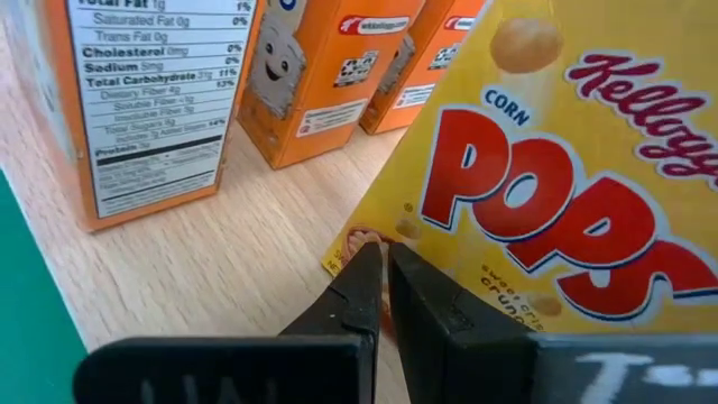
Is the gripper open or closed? The gripper looks closed, with its two black fingers meeting near the bottom center.
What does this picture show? It shows a close-up view from a black gripper facing a yellow Corn Pops box, with orange boxes nearby on a light wooden surface.
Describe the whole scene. Several small cereal boxes stand on a light wood-grain surface, with a green area at the lower left. A yellow Kellogg's Corn Pops box fills much of the right side, while orange boxes stand at the left and in the back, one showing a nutrition label and another a smiling cartoon character. Black gripper fingers reach in from the bottom edge, in front of the yellow box.
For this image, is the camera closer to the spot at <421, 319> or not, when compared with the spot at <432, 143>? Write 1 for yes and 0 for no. 1
